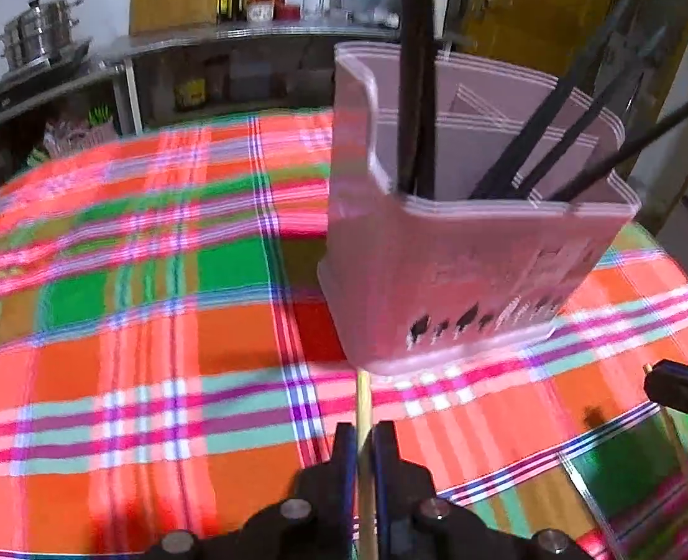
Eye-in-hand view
> Let me know whether pixel (600, 480) is farther from the camera than 4.2in.
Yes
> For this image, is pixel (675, 256) less than 20in away from the camera?
No
> What's the camera depth reading for pixel (426, 202)?
About 4.7in
